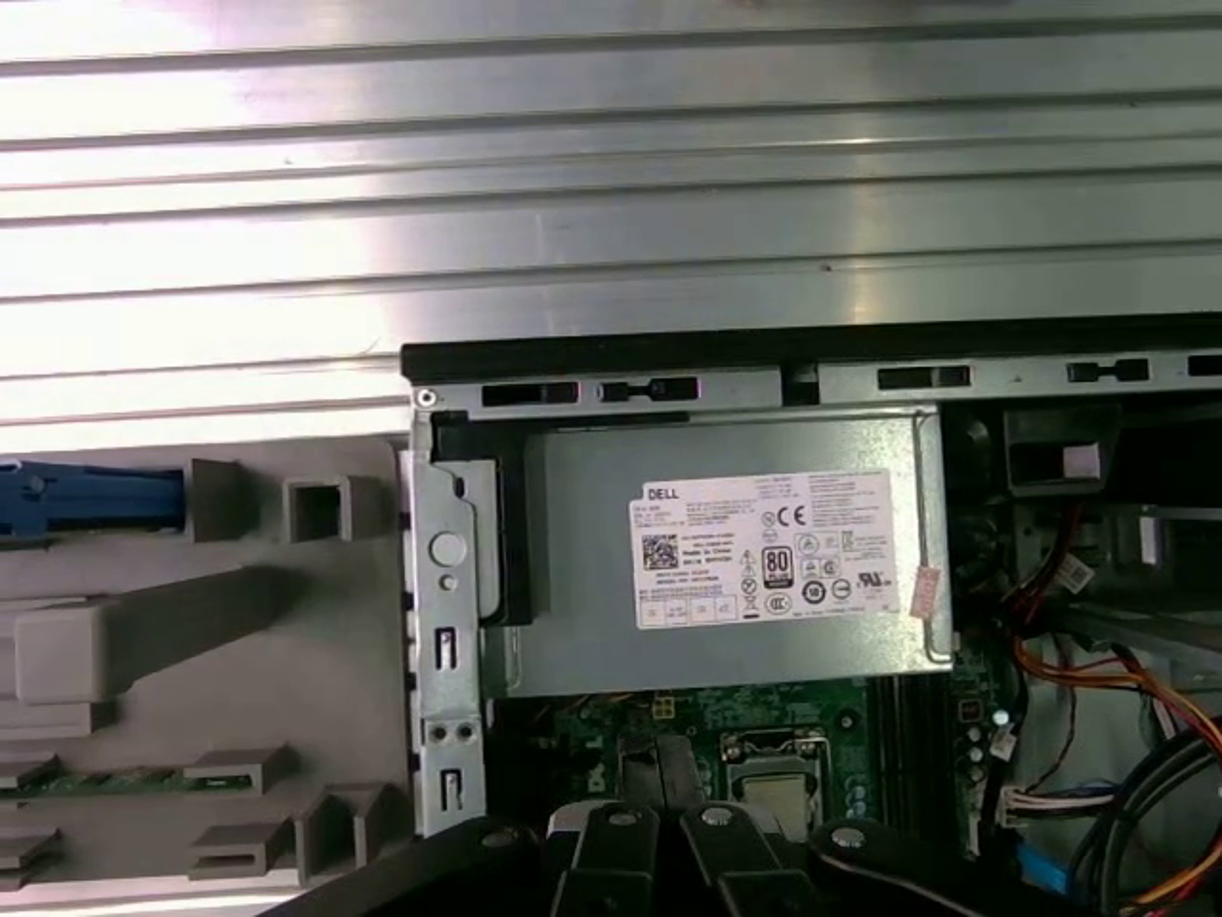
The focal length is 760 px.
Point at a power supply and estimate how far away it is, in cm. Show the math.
Pixel: (709, 554)
Edge pixels: (531, 558), (943, 533)
Span in pixels = √((943 − 531)² + (558 − 533)²) = 413 px
Physical span ≈ 12.0 cm
Depth = focal length × physical span ÷ span in pixels = 760 × 12.0 ÷ 413 = 22.1 cm
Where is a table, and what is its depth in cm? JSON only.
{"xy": [611, 190], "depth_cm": 38.4}
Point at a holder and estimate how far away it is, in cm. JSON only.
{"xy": [62, 656], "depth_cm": 22.7}
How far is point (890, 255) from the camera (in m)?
0.386
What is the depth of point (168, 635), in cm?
27.1
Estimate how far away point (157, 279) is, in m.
0.376
